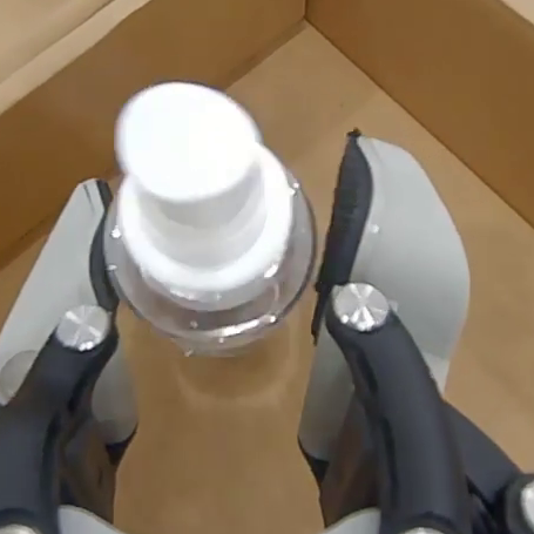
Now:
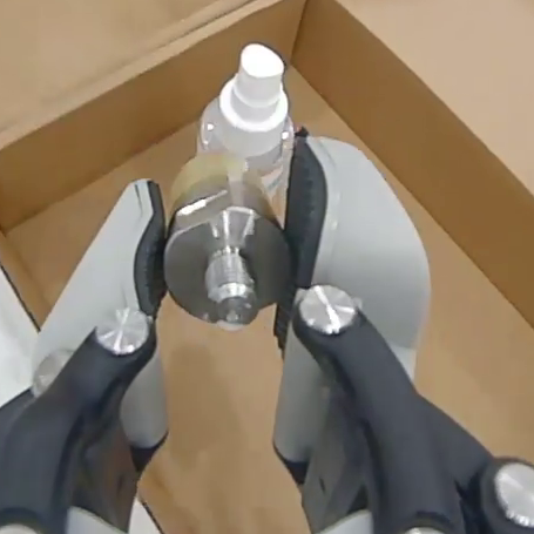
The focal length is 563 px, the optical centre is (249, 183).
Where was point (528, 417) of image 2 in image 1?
out of view
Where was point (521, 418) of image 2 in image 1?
out of view
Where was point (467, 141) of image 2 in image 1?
out of view
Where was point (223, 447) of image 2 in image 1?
out of view
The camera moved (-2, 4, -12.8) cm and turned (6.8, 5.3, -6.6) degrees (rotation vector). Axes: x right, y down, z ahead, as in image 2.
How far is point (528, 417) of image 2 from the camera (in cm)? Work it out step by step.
In image 1: out of view, so can't triangulate
Depth ≈ 28.1 cm
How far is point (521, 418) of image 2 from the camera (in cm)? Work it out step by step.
In image 1: out of view, so can't triangulate
Depth ≈ 28.1 cm
